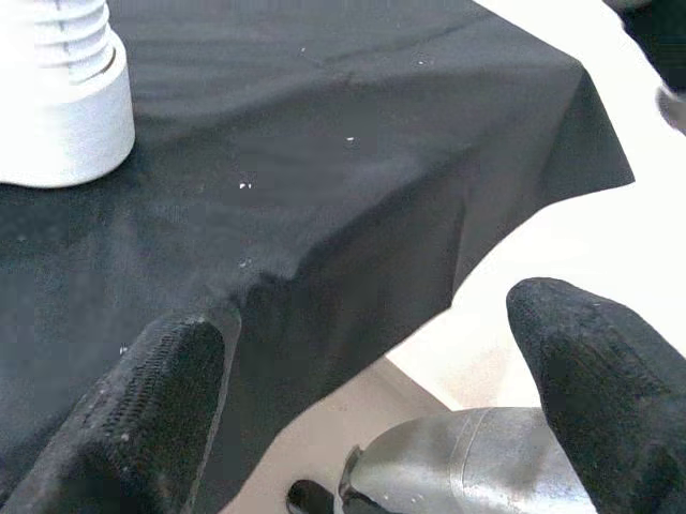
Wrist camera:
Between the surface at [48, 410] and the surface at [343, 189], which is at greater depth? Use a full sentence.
Comparing how far the surface at [48, 410] and the surface at [343, 189] are from the camera, the farther is the surface at [343, 189].
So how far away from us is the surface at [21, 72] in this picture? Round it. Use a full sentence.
From the lens, the surface at [21, 72] is about 0.14 metres away.
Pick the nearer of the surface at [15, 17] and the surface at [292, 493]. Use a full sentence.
The surface at [15, 17] and the surface at [292, 493] differ in depth, and the closer of them is the surface at [15, 17].
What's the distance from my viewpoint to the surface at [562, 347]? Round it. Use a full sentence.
From where the picture was taken, the surface at [562, 347] is about 0.08 metres away.
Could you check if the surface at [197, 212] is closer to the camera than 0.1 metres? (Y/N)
N
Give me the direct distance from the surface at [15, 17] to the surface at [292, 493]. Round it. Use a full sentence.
From the surface at [15, 17] to the surface at [292, 493] it is 0.80 metres.
